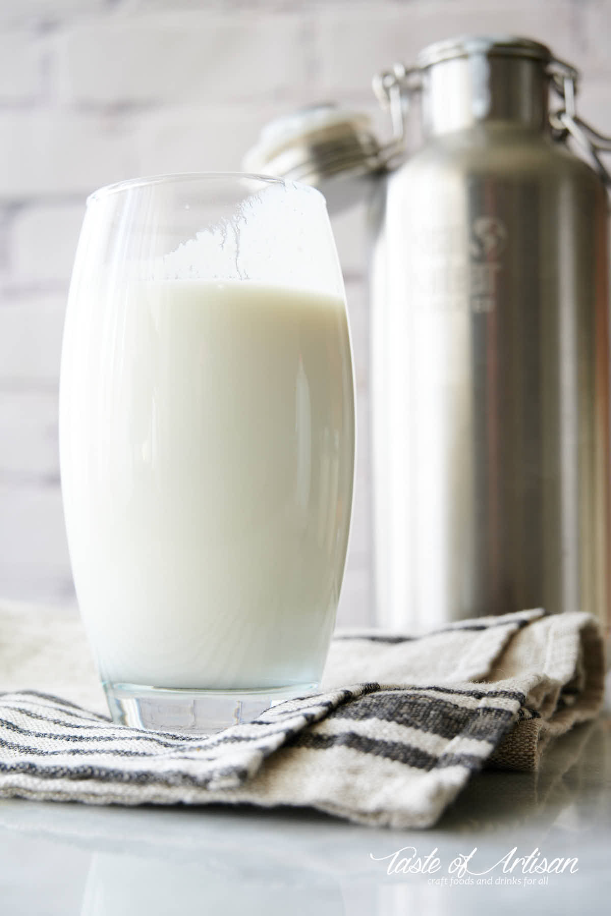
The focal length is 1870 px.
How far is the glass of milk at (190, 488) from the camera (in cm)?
54.7
